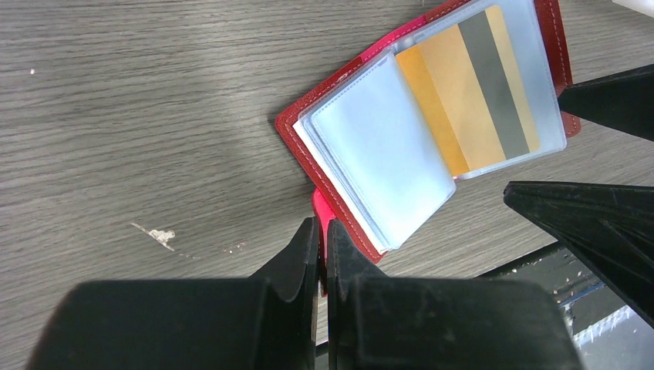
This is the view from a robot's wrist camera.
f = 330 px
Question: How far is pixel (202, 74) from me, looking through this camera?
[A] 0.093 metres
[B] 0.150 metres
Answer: [B] 0.150 metres

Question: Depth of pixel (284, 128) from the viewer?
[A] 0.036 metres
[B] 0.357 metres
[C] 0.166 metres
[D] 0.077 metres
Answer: [C] 0.166 metres

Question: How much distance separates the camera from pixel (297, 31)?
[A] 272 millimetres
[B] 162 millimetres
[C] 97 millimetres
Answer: [B] 162 millimetres

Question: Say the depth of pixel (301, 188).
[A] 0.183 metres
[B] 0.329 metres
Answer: [A] 0.183 metres

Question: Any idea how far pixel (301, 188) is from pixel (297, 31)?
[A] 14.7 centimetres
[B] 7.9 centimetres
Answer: [B] 7.9 centimetres

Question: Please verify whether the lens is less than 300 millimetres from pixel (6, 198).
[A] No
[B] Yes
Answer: [B] Yes

